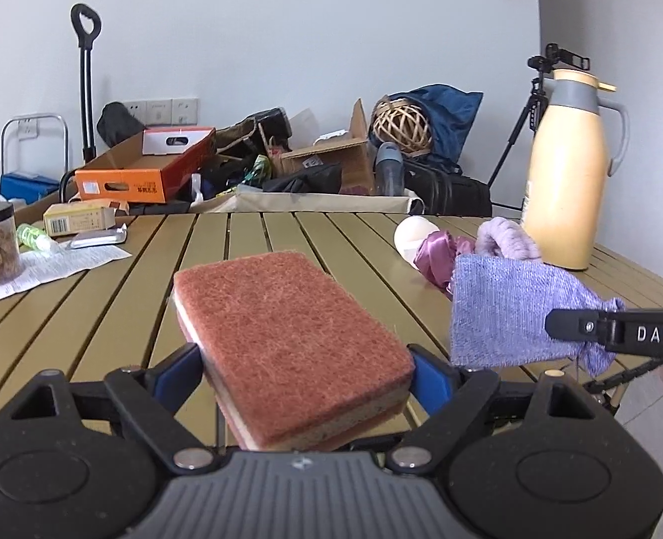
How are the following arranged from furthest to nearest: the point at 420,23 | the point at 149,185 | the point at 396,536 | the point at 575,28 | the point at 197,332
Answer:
the point at 575,28 → the point at 420,23 → the point at 149,185 → the point at 197,332 → the point at 396,536

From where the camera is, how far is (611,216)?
6.371 feet

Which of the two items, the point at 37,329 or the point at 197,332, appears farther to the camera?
the point at 37,329

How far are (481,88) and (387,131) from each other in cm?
51.5

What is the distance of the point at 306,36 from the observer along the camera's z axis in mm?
1070

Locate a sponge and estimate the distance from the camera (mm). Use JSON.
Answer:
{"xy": [292, 344], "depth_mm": 130}

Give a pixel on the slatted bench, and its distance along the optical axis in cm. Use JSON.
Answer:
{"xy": [57, 324], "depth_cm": 28.1}

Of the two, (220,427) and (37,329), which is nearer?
(220,427)

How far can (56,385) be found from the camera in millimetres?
73

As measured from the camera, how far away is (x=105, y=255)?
44.2 centimetres

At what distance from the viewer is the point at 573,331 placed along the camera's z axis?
0.184 meters

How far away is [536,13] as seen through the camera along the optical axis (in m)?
1.211

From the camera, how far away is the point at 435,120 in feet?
3.555

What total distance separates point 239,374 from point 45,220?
57.4cm

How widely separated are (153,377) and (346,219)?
60.7 centimetres

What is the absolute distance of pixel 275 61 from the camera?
42.53 inches

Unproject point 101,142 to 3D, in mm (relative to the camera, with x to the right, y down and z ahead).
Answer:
(-731, -406, 980)

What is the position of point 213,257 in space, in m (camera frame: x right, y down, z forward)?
(-0.154, -0.016, 0.470)

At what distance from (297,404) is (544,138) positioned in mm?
575
